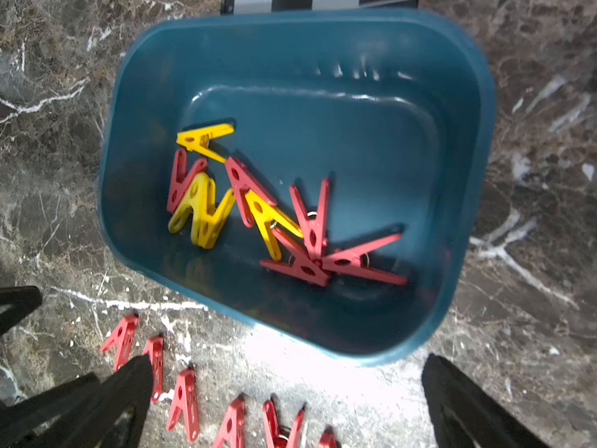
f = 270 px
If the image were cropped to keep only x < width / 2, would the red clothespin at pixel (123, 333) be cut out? no
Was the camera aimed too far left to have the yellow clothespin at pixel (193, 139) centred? no
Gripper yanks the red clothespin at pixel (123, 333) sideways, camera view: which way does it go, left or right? right
